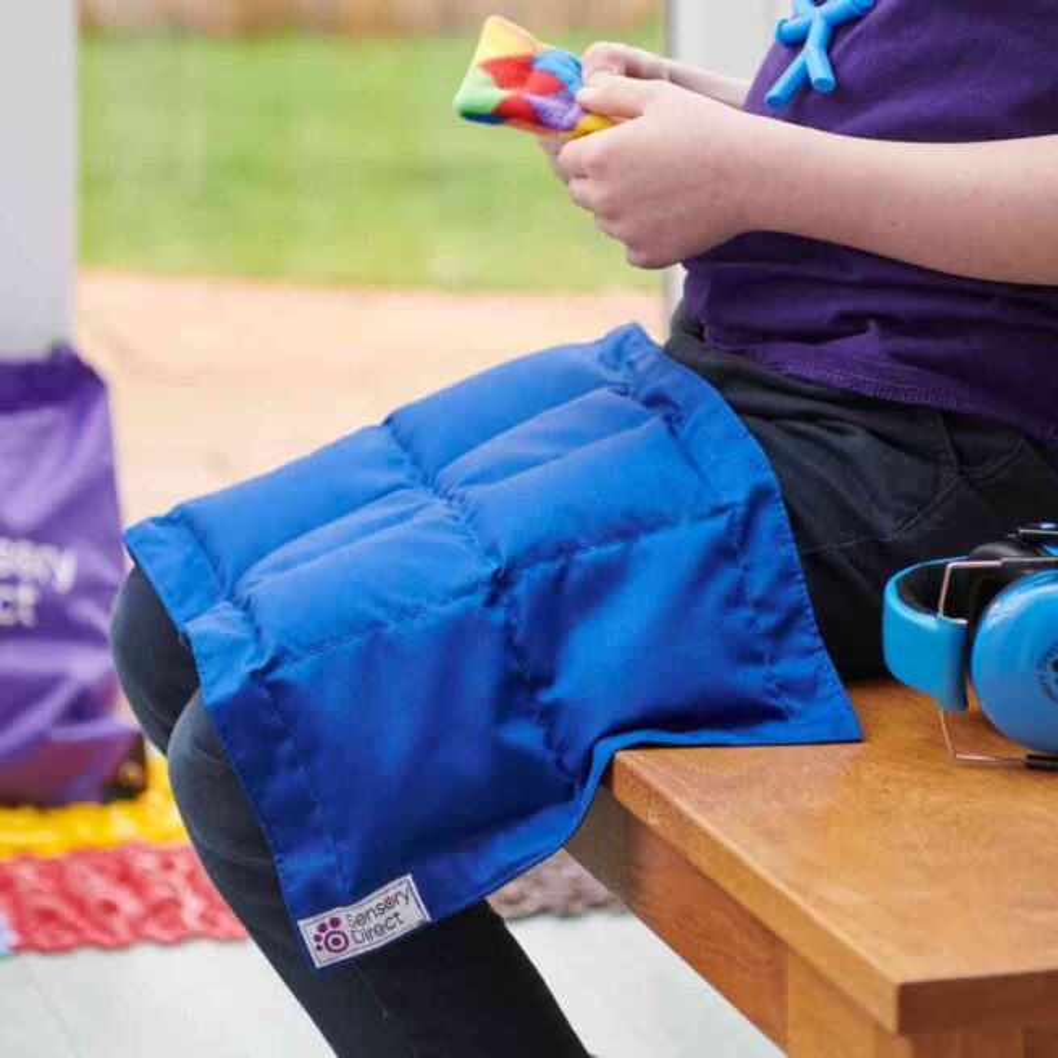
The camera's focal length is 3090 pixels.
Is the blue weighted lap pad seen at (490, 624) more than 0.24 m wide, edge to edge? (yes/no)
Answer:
Yes
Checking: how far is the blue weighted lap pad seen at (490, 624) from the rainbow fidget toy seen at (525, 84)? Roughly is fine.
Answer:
0.4 m
